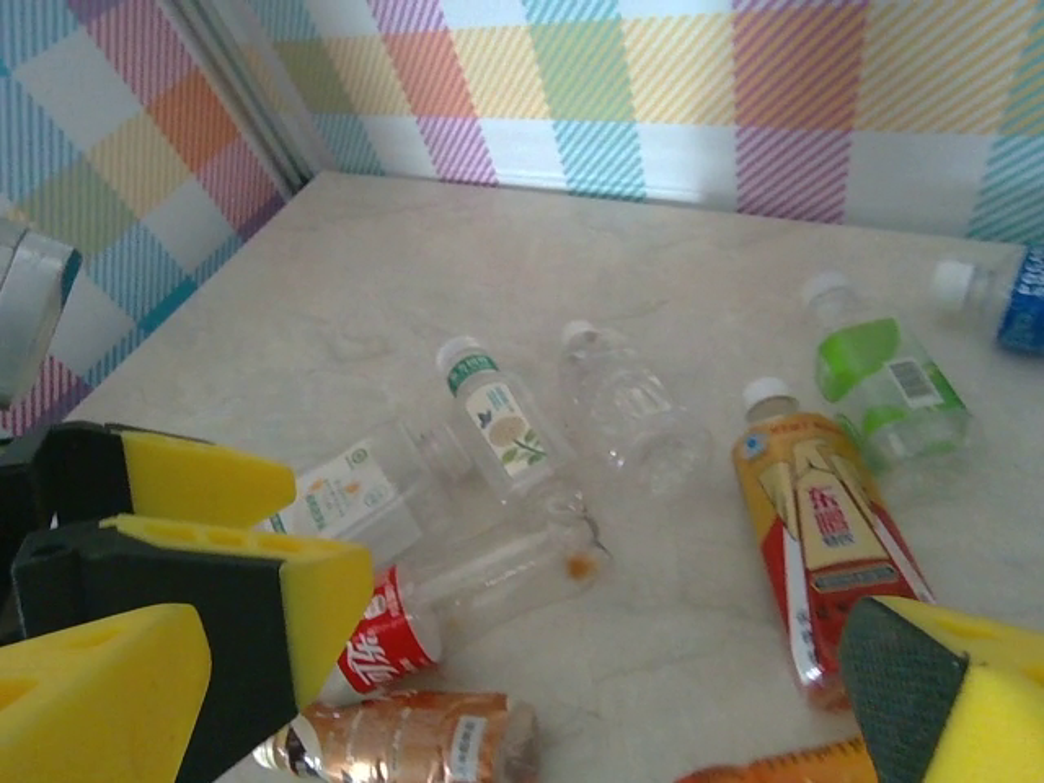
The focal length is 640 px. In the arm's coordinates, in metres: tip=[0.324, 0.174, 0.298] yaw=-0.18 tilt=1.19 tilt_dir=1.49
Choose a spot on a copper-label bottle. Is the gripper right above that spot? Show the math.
Copper-label bottle: pixel (408, 743)
Spot straight below the gripper: below the image
Gap right in the image ≈ -0.114 m
Gap up in the image ≈ 0.041 m
Image right, in the arm's axes = (cos(yaw), sin(yaw)) = (cos(-0.18), sin(-0.18)) = (0.984, -0.179)
Image up, in the arm's axes = (-sin(yaw), cos(yaw)) = (0.179, 0.984)
Move = gap right · image right + gap up · image up = -0.114 · (0.984, -0.179) + 0.041 · (0.179, 0.984) = (-0.105, 0.061) m
New position = tip + move = (0.324, 0.174) + (-0.105, 0.061) = (0.219, 0.235) m
Distance to move = √((-0.105)² + 0.061²) = 0.121 m
Lined up (within 0.02 m)? 0.121 ≥ 0.02, so no
